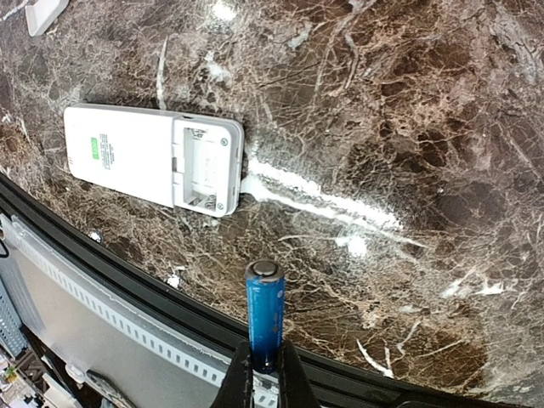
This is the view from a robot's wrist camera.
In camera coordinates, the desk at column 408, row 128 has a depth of 12.2 centimetres.
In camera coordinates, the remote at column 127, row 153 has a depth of 16.0 centimetres.
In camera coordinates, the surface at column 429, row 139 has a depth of 12.1 centimetres.
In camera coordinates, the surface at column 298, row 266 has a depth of 17.5 centimetres.
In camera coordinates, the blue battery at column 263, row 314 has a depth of 7.6 centimetres.
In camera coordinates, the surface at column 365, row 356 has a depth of 19.0 centimetres.
